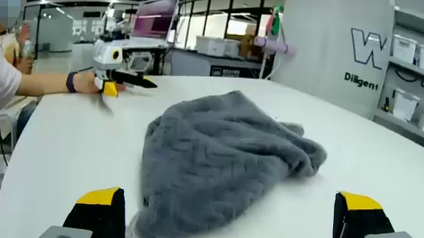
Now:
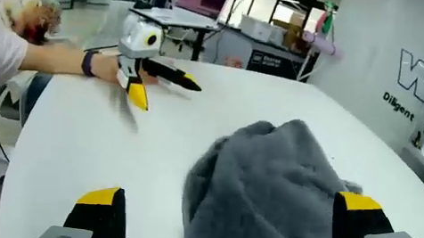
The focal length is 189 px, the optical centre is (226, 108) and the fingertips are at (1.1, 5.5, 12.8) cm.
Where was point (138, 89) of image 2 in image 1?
[110, 86]
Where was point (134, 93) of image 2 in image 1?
[108, 88]
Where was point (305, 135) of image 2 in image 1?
[240, 97]
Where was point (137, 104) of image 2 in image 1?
[111, 94]
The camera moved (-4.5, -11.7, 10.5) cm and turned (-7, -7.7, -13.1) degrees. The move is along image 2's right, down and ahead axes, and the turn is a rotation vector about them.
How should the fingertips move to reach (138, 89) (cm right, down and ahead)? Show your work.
Match in image 1: (110, 86)
Lens distortion: too large to triangulate
Estimated depth ≈ 26.8 cm
Right of the camera ≈ -13.6 cm
Down from the camera ≈ -3.0 cm
Offset = (right, down, depth) - fingertips = (-13.6, -3.0, 26.8) - (1.1, 5.5, 12.8) = (-14.7, -8.5, 14.0) cm
Would the fingertips close on that exact spot? no
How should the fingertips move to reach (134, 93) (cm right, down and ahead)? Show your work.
Match in image 1: (108, 88)
Lens distortion: too large to triangulate
Estimated depth ≈ 26.5 cm
Right of the camera ≈ -14.1 cm
Down from the camera ≈ -2.4 cm
Offset = (right, down, depth) - fingertips = (-14.1, -2.4, 26.5) - (1.1, 5.5, 12.8) = (-15.2, -7.9, 13.7) cm
Would the fingertips close on that exact spot? no
